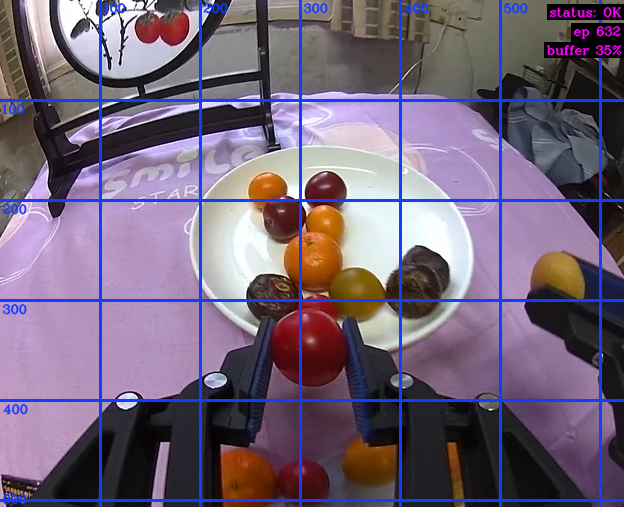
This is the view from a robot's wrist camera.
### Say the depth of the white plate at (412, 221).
29.1 centimeters

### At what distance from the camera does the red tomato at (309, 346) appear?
9.9 centimeters

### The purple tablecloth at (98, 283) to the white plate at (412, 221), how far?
32.5 centimeters

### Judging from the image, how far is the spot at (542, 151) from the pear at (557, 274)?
98.9 centimeters

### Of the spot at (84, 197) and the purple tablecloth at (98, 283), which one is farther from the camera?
the spot at (84, 197)

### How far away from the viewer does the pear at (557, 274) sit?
8.4 centimeters

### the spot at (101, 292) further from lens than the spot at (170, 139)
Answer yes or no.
no

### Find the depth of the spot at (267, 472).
13.2 centimeters

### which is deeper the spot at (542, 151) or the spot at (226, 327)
the spot at (542, 151)

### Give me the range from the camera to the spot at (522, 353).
20.0 centimeters

